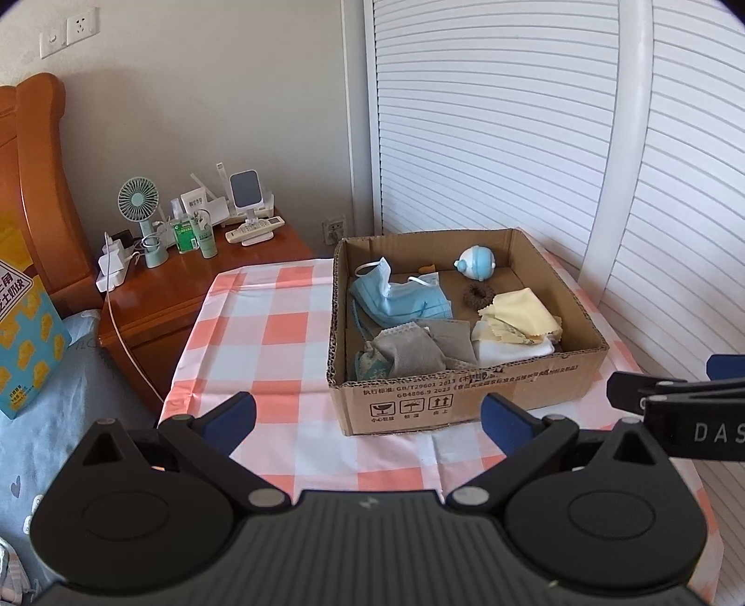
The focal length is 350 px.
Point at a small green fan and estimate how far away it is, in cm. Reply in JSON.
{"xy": [138, 194], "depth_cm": 61.7}
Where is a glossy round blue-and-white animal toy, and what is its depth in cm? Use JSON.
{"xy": [477, 264], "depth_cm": 43.7}
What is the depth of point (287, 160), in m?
0.935
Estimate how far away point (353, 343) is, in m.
0.378
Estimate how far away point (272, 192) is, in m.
0.973
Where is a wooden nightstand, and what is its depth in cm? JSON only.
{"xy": [156, 306], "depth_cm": 58.2}
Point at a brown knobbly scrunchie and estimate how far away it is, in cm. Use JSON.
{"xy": [477, 295], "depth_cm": 43.3}
